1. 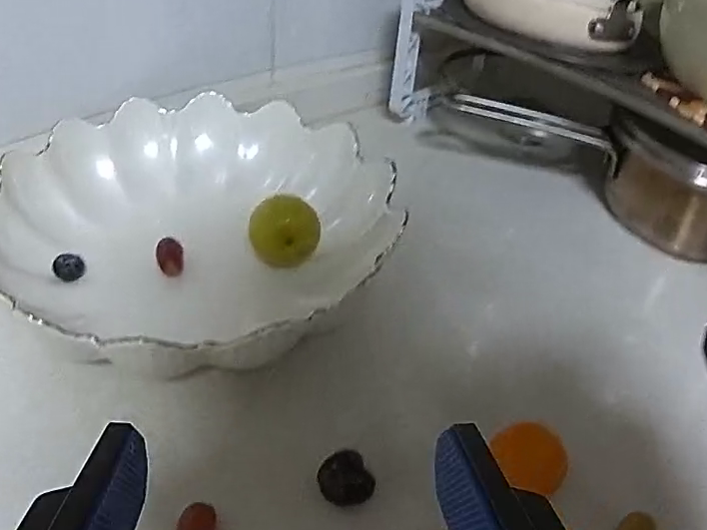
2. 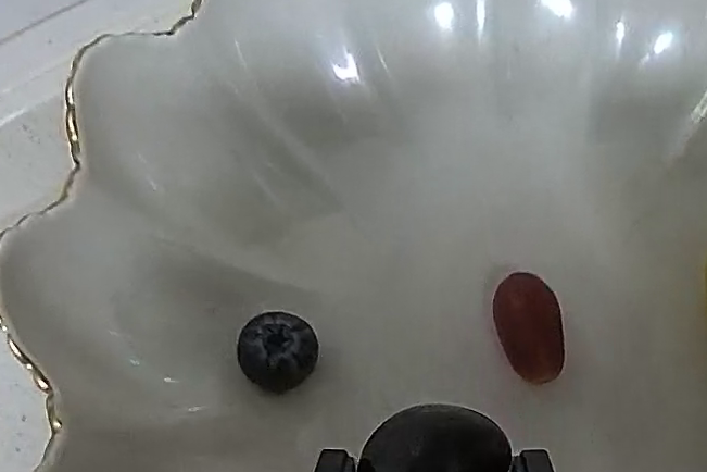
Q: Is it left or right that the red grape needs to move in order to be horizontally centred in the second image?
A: Left
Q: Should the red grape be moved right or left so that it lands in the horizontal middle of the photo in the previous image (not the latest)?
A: Right
